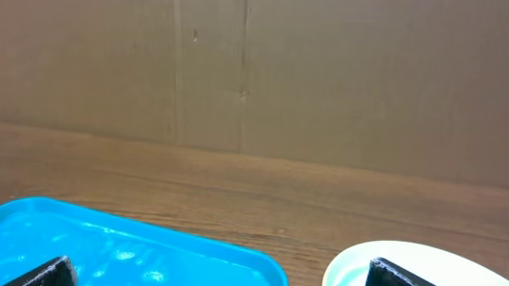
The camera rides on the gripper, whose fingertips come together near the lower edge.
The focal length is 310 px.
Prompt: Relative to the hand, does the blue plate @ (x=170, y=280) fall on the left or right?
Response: Left.

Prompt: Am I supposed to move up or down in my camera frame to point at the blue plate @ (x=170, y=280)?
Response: Down.

